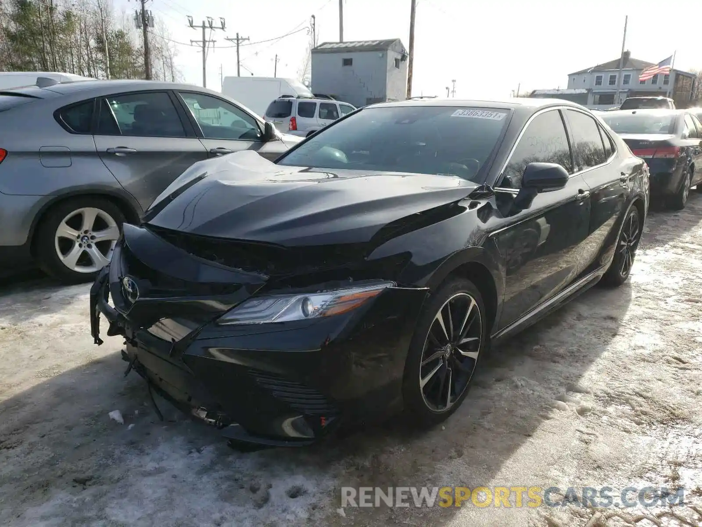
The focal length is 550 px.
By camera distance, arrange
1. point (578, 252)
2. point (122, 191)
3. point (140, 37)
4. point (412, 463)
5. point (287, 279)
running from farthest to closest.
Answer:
point (140, 37) > point (122, 191) > point (578, 252) > point (412, 463) > point (287, 279)

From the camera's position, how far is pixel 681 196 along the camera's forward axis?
28.5 ft

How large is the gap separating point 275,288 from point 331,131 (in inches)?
78.7

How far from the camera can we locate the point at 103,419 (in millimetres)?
2598

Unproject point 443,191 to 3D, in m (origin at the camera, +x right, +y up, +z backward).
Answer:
(0.43, 0.33, -2.53)

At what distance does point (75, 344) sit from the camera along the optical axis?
11.1 feet

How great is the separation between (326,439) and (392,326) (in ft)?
1.66

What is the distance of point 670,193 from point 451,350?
7463 mm

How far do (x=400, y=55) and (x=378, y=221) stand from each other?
37.3 metres

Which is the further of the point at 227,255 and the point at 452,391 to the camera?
the point at 452,391

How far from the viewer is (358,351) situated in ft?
6.60

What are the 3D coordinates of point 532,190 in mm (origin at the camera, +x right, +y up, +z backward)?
(955, 381, -2871)

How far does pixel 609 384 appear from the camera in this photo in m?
3.15

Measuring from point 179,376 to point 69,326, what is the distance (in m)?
2.00

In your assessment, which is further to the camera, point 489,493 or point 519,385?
point 519,385

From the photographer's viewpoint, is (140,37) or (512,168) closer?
(512,168)

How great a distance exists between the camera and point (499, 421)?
8.95ft

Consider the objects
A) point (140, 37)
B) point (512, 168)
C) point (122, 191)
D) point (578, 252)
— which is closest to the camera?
point (512, 168)

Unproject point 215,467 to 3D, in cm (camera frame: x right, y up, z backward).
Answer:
(-56, -85, -227)

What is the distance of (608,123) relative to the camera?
8.96 metres

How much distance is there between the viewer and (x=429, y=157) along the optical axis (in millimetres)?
3049

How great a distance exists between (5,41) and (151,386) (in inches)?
1288

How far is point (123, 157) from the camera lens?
4508 millimetres
